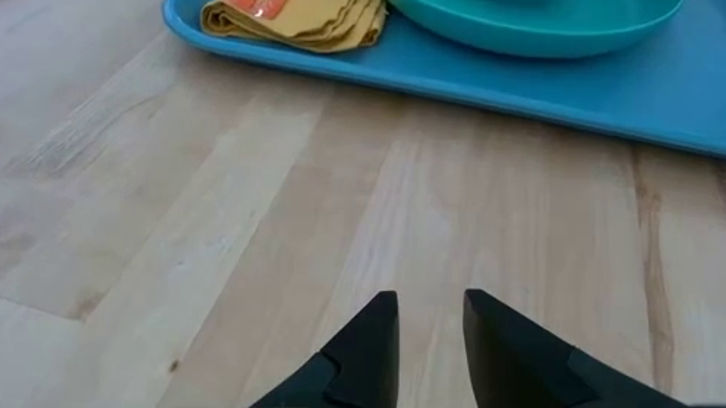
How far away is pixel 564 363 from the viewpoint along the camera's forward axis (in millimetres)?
67

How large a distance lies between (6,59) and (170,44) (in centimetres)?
10.3

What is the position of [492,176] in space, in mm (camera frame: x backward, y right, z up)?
(-264, 73, 15)

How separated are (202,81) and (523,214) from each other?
21.8cm

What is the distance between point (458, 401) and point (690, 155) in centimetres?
21.8

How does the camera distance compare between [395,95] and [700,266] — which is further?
[395,95]

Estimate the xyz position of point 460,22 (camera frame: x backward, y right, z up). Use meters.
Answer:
(-0.312, 0.064, 0.119)

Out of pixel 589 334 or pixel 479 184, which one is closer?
pixel 589 334

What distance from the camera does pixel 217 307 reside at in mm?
208

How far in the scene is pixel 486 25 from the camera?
1.003 ft

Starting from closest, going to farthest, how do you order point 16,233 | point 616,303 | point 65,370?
point 65,370 < point 616,303 < point 16,233

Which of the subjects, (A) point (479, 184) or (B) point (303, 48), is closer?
(A) point (479, 184)

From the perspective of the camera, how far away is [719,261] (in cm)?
22.9

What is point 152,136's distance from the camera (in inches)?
11.00

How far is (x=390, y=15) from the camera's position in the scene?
0.371 metres

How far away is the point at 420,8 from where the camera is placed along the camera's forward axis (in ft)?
1.061

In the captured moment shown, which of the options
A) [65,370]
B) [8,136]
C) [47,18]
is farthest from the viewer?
[47,18]

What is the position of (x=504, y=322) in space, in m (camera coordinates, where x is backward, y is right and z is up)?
(-0.084, 0.026, -0.022)

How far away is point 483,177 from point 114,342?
197 millimetres

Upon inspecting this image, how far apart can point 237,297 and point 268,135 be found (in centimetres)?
10.9

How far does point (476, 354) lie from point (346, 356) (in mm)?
33

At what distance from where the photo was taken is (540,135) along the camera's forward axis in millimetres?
289

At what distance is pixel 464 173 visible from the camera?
26.6cm
